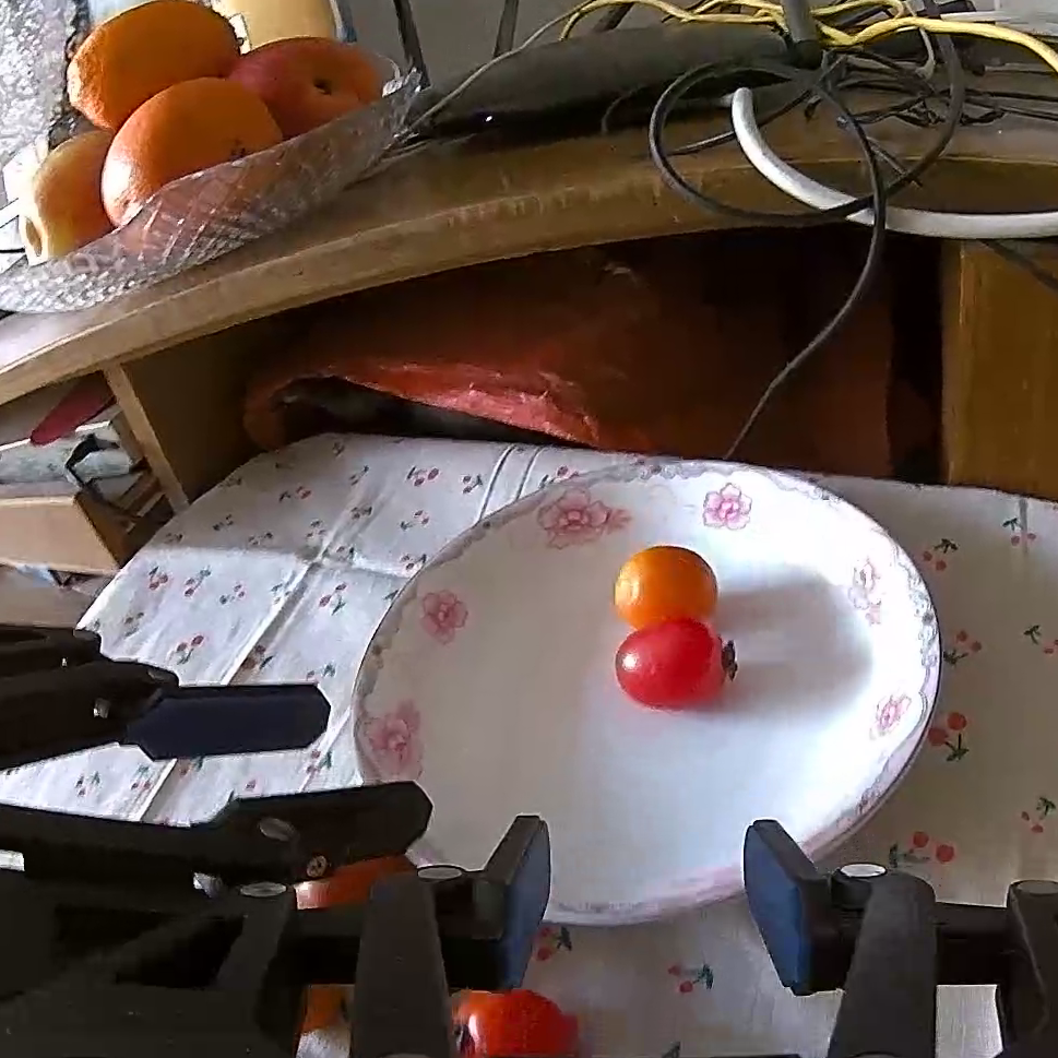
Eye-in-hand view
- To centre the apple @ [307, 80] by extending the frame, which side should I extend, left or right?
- Left
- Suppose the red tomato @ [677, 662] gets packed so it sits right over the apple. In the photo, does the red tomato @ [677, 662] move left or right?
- Left
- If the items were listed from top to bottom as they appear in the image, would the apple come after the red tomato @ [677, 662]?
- No
